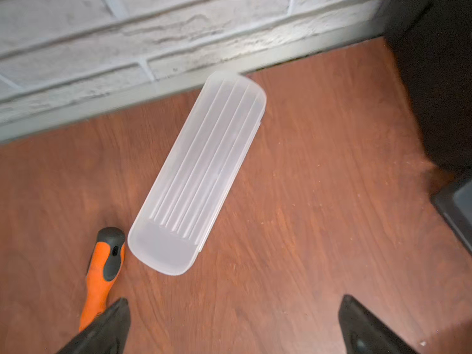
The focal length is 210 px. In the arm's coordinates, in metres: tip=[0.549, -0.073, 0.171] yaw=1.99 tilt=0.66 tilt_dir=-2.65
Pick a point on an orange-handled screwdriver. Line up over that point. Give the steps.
Orange-handled screwdriver: at (103, 269)
Where the gripper would land: (244, 256)
Gap right in the picture ≈ -0.143 m
Gap up in the picture ≈ -0.010 m
Picture right, in the arm's axes = (cos(yaw), sin(yaw)) = (cos(1.99), sin(1.99)) = (-0.407, 0.913)
Picture up, in the arm's axes = (-sin(yaw), cos(yaw)) = (-0.913, -0.407)
Move = gap right · picture right + gap up · picture up = -0.143 · (-0.407, 0.913) + (-0.010) · (-0.913, -0.407) = (0.067, -0.126) m
Goal = tip + move = (0.549, -0.073) + (0.067, -0.126) = (0.616, -0.199) m
Length of the move = √(0.067² + (-0.126)²) = 0.143 m
Already lined up (within 0.02 m)? 0.143 ≥ 0.02, so no
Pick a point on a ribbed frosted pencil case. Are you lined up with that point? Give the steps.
Ribbed frosted pencil case: at (197, 174)
Where the gripper would land: (244, 256)
Gap right in the picture ≈ -0.055 m
Gap up in the picture ≈ 0.088 m
Picture right, in the arm's axes = (cos(yaw), sin(yaw)) = (cos(1.99), sin(1.99)) = (-0.407, 0.913)
Picture up, in the arm's axes = (-sin(yaw), cos(yaw)) = (-0.913, -0.407)
Move = gap right · picture right + gap up · picture up = -0.055 · (-0.407, 0.913) + 0.088 · (-0.913, -0.407) = (-0.058, -0.086) m
Goal = tip + move = (0.549, -0.073) + (-0.058, -0.086) = (0.491, -0.159) m
Length of the move = √((-0.058)² + (-0.086)²) = 0.104 m
Lined up (within 0.02 m)? 0.104 ≥ 0.02, so no
